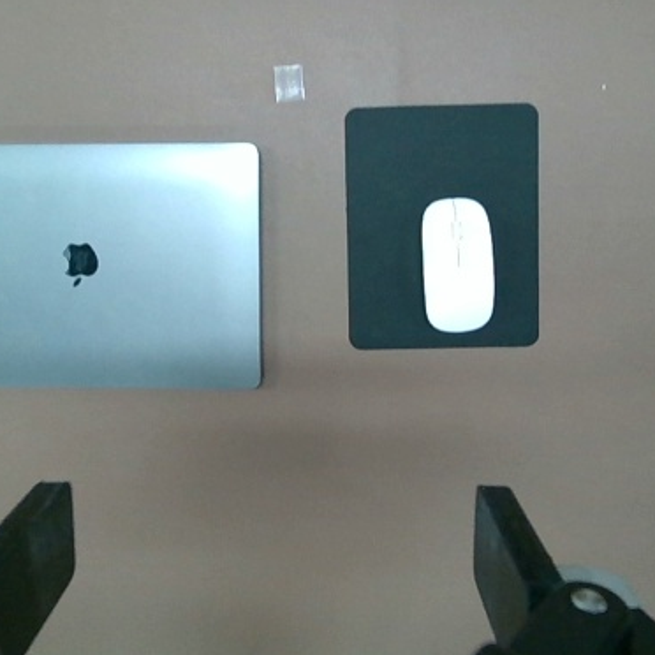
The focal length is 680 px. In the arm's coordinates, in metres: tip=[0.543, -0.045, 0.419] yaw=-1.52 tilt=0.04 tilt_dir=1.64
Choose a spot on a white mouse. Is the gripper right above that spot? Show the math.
White mouse: pixel (456, 222)
Going straight down, the gripper lands at: (329, 272)
Error right in the picture ≈ 0.108 m
Error up in the picture ≈ 0.041 m
Picture right, in the arm's axes = (cos(yaw), sin(yaw)) = (cos(-1.52), sin(-1.52)) = (0.051, -0.999)
Picture up, in the arm's axes = (-sin(yaw), cos(yaw)) = (0.999, 0.051)
Move = error right * picture right + error up * picture up = 0.108 * (0.051, -0.999) + 0.041 * (0.999, 0.051) = (0.046, -0.106) m
Target = tip + move = (0.543, -0.045) + (0.046, -0.106) = (0.589, -0.151) m
Length of the move = sqrt(0.046^2 + (-0.106)^2) = 0.116 m
Lined up (within 0.02 m)? 0.116 >= 0.02, so no
